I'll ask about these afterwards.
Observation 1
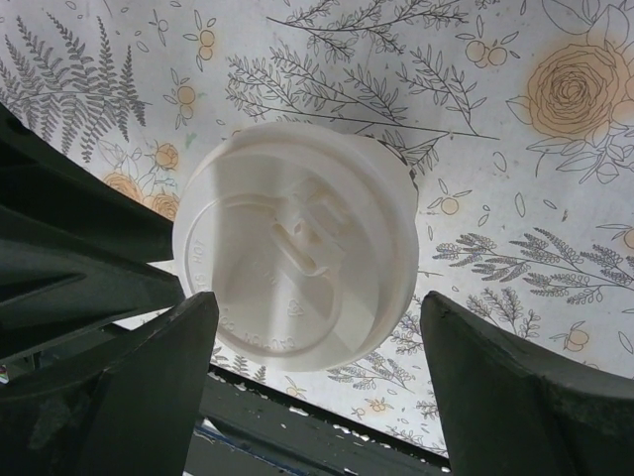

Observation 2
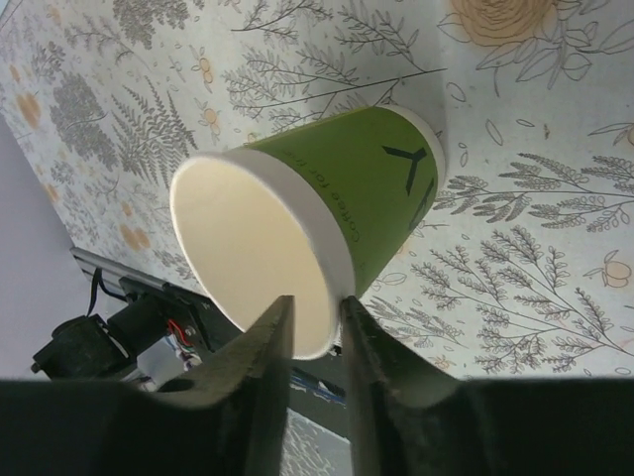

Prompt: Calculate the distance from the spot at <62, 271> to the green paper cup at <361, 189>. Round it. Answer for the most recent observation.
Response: approx. 31 in

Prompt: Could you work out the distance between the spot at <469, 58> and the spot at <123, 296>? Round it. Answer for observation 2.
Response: approx. 25 in

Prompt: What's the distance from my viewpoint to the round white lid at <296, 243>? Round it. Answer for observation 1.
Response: approx. 5 in

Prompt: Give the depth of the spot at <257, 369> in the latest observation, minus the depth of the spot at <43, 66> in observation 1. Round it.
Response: -9 in

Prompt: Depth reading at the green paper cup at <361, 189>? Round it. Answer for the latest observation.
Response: approx. 6 in

